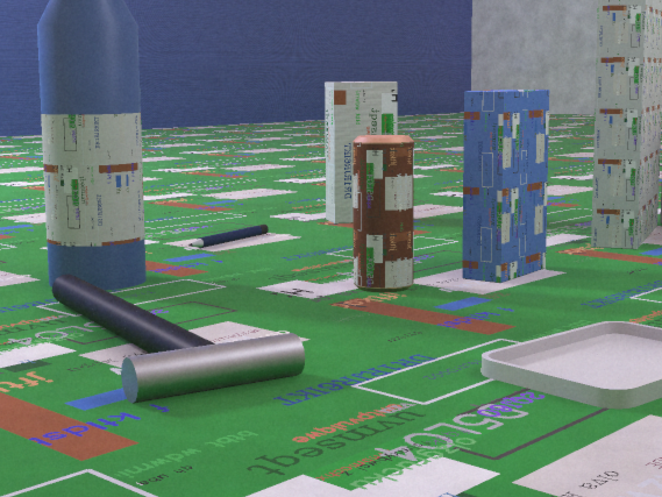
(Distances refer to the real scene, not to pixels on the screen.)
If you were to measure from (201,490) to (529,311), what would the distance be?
1.418ft

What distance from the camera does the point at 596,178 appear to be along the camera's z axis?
1169 millimetres

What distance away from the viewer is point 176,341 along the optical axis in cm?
68.8

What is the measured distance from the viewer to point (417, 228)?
133.3 centimetres

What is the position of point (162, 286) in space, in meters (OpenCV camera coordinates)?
(-0.152, 0.035, 0.979)

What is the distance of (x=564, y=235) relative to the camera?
1.267 meters

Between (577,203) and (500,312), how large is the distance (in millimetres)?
758

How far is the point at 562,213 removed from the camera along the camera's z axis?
1465 mm

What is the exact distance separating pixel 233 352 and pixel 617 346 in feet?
0.882

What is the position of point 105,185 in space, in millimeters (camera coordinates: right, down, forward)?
(-198, -55, 952)

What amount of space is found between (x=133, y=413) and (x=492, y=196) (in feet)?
1.529

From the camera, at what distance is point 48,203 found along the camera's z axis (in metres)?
0.969

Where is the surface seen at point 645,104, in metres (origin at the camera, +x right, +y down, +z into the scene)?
(0.335, -0.154, 1.163)

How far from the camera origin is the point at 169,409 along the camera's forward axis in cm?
62.2

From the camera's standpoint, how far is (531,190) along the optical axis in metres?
1.017

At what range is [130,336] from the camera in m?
0.749
